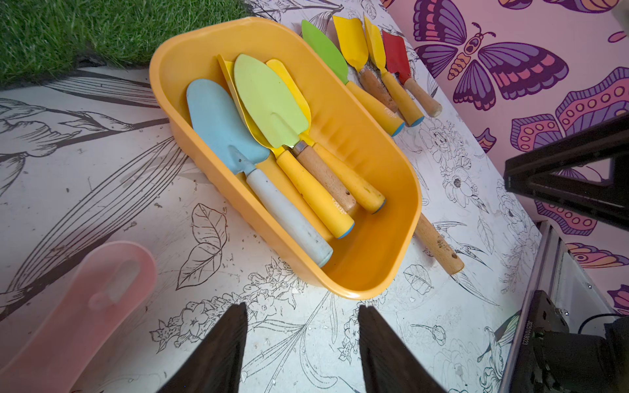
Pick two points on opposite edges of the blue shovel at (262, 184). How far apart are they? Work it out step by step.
Real size ≈ 18.9 cm
Edges: (190, 83), (321, 266)
Size in the image = √((321 − 190)² + (266 − 83)²) = 225 px
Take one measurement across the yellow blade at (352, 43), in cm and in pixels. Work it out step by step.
Real size ≈ 9.0 cm
Edges: (347, 19), (359, 71)
Size in the image = √((359 − 347)² + (71 − 19)²) = 53 px
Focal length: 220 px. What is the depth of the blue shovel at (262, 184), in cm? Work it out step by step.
Depth = focal length × real size ÷ size in the image = 220 × 18.9 ÷ 225 = 18.5 cm
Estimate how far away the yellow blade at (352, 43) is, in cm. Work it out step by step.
Depth = focal length × real size ÷ size in the image = 220 × 9.0 ÷ 53 = 37.4 cm
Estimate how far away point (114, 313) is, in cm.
12.5
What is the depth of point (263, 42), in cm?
22.7
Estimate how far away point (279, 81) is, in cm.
23.6
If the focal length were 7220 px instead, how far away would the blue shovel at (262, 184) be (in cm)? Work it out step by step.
Depth = focal length × real size ÷ size in the image = 7220 × 18.9 ÷ 225 = 606.5 cm
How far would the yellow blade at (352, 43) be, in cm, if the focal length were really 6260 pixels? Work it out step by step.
Depth = focal length × real size ÷ size in the image = 6260 × 9.0 ÷ 53 = 1063.0 cm
